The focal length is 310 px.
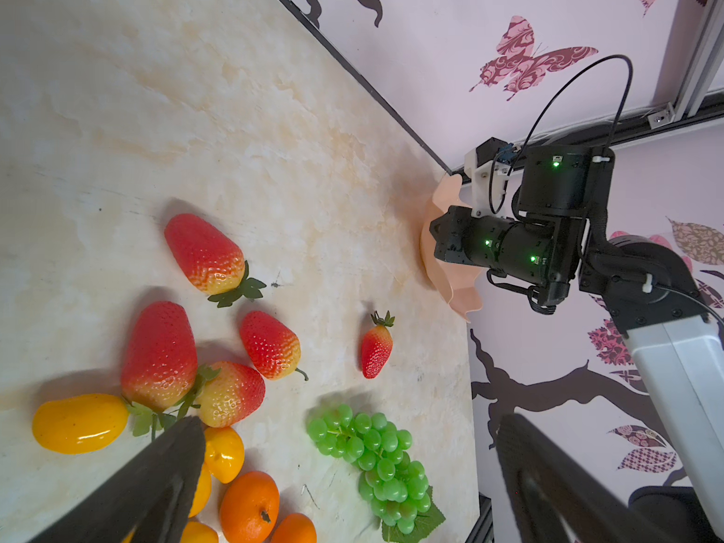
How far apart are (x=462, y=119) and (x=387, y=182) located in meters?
0.282

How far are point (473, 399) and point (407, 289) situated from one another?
1.442 feet

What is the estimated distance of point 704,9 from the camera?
1.413 ft

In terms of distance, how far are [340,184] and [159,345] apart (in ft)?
0.882

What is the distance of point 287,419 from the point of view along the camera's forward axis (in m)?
0.287

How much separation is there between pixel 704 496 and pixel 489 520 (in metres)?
0.573

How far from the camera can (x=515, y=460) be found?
0.088 meters

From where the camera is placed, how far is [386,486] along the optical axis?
32.9cm

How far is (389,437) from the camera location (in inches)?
13.47

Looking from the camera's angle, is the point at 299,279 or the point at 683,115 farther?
the point at 683,115

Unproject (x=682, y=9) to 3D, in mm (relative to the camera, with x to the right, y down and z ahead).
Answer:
(461, -355, 461)

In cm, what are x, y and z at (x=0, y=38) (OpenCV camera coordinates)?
(-18.8, -11.3, 14.7)

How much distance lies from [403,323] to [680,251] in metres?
0.574

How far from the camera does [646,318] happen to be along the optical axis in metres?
0.268

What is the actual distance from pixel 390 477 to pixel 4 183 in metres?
0.363

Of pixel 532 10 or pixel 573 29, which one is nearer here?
pixel 532 10

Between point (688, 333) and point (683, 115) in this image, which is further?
point (683, 115)

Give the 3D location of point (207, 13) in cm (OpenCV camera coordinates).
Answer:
(-13.2, -20.5, 25.0)

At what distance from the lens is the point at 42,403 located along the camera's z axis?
15.2 centimetres

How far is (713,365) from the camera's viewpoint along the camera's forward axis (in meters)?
0.255

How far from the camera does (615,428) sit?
0.652 m

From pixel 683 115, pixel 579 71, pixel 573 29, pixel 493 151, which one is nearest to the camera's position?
pixel 493 151

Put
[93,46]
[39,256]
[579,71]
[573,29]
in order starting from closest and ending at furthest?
[39,256] → [93,46] → [573,29] → [579,71]
